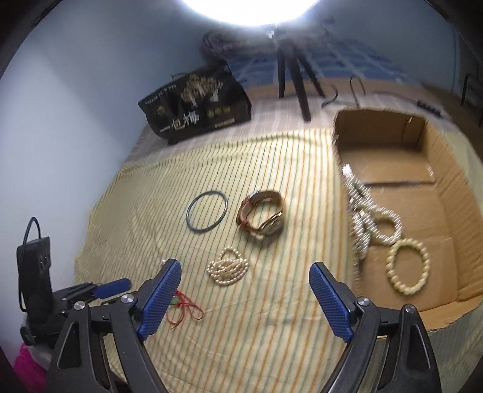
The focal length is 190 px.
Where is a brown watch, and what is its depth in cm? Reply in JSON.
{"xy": [274, 224], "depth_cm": 20.6}
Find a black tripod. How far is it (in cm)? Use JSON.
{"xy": [289, 53], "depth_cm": 24.5}
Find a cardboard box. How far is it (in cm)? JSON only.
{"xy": [385, 141], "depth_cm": 21.2}
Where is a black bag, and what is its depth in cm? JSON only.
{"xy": [207, 100], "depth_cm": 34.0}
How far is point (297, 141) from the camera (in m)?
0.282
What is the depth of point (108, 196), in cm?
42.4
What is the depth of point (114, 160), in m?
0.480
